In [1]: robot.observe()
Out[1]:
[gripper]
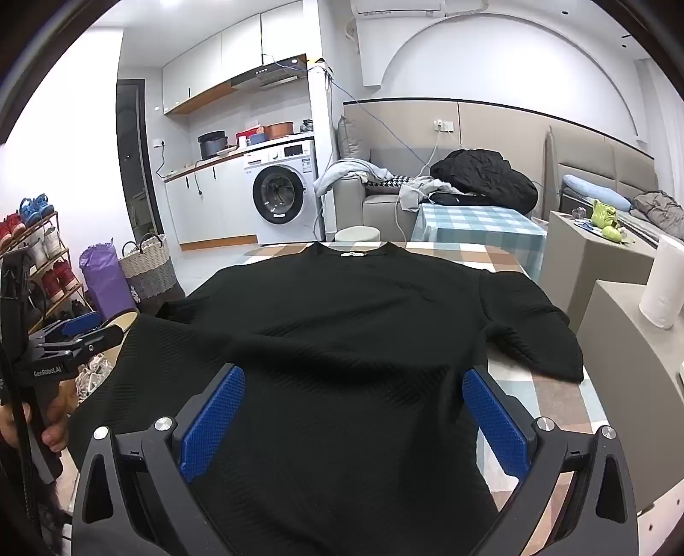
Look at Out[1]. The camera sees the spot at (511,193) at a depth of 1.5 m.
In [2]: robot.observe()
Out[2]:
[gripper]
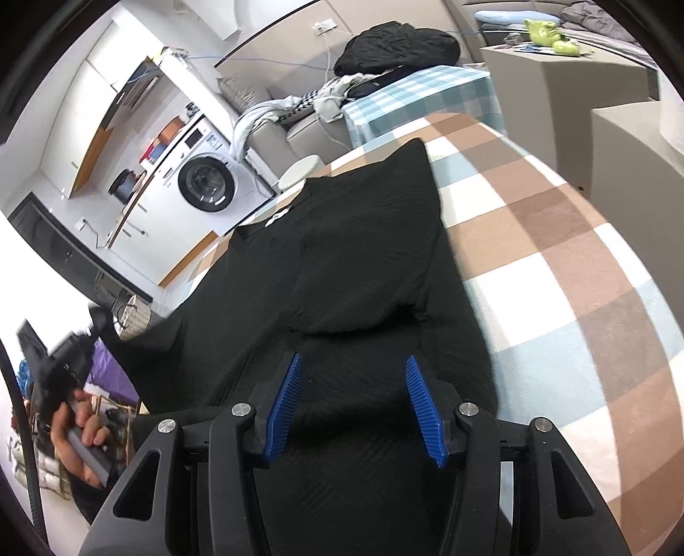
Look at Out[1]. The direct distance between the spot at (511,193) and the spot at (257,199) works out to 2.1 m.
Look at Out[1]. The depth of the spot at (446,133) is 2.3 m.
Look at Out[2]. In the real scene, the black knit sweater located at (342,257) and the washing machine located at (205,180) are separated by 2.2 m, point to point.
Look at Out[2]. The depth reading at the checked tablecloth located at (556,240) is 0.2 m.
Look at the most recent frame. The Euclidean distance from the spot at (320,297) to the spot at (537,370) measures 0.2 m.
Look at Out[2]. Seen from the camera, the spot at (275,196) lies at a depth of 2.1 m.
